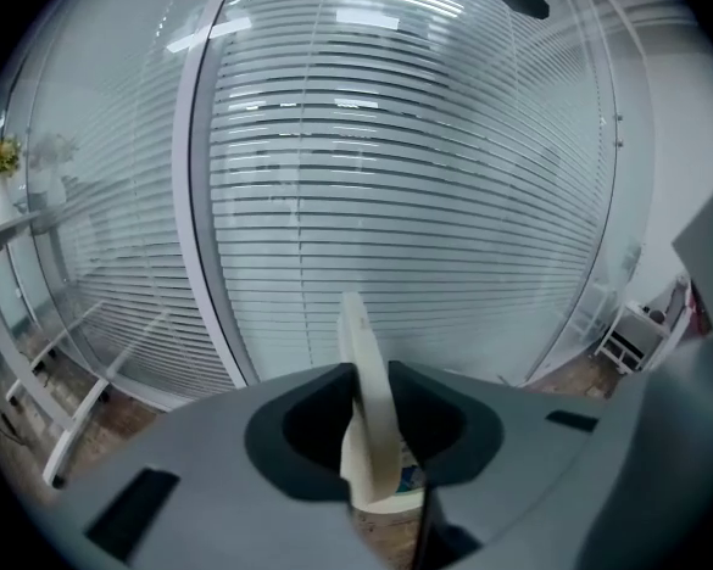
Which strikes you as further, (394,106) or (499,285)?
(499,285)

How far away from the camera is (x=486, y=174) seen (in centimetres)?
21.9

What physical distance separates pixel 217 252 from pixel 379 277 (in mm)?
256

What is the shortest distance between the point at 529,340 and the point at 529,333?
0.05m

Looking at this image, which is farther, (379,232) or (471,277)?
(471,277)

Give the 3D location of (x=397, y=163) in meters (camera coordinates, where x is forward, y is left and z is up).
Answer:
(0.212, -0.054, 0.161)

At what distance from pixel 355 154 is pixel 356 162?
11 mm

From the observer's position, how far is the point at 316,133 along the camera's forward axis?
0.19 m

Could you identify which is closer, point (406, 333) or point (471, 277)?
point (471, 277)

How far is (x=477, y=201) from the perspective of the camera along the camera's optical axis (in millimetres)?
240

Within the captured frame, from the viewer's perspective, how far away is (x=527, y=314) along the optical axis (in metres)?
0.39

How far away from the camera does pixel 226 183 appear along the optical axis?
0.20 meters

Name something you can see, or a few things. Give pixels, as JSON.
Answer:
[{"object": "lid", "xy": [360, 331]}, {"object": "trash bin", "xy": [405, 499]}]

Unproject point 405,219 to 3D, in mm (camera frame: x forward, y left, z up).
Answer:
(250, -70, 94)

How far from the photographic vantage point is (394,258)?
0.28 metres

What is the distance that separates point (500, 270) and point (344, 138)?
1.184 feet

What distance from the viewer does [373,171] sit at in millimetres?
215

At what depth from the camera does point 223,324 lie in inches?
11.13
